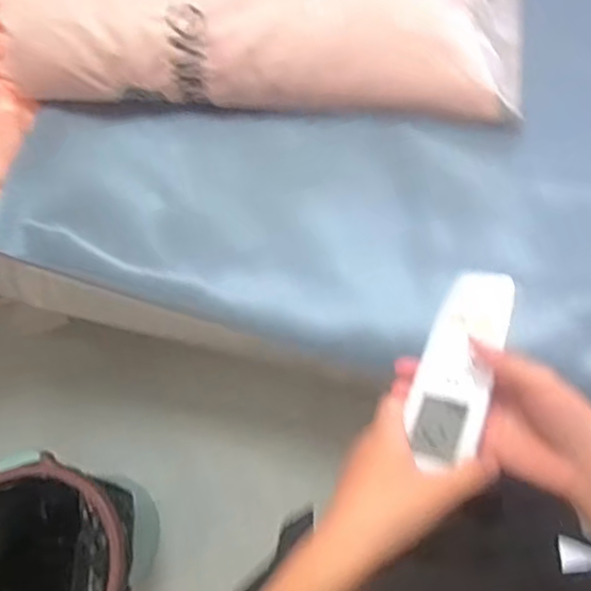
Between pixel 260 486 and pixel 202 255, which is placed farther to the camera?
pixel 260 486

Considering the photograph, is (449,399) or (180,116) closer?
(449,399)

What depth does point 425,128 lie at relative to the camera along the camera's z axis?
29.69 inches

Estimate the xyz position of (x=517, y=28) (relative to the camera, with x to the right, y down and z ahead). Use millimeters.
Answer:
(324, -389, 888)

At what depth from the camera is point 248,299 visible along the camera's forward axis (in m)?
0.843

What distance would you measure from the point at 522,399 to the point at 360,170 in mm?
437

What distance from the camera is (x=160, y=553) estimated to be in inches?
50.20

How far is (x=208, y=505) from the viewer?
1.255 metres

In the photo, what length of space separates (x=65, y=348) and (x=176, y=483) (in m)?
0.350

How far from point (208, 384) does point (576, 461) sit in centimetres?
93.7

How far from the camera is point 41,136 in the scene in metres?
0.878

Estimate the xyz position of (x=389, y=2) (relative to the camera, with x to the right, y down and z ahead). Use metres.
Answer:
(0.125, -0.390, 0.821)

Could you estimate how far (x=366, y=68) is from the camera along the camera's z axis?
0.817 m

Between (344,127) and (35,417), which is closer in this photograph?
(344,127)

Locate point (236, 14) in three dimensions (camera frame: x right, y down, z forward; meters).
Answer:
(-0.077, -0.361, 0.806)

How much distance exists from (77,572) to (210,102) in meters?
0.693

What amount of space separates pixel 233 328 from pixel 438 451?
1.513ft

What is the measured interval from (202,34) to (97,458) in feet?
2.893

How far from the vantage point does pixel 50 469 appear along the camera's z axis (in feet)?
3.364

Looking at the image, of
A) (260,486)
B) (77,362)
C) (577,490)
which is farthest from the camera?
(77,362)

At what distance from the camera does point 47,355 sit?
136.8cm

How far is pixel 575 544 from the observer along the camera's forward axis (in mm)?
475

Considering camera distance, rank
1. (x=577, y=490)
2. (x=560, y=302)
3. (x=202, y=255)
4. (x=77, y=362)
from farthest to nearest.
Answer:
1. (x=77, y=362)
2. (x=202, y=255)
3. (x=560, y=302)
4. (x=577, y=490)
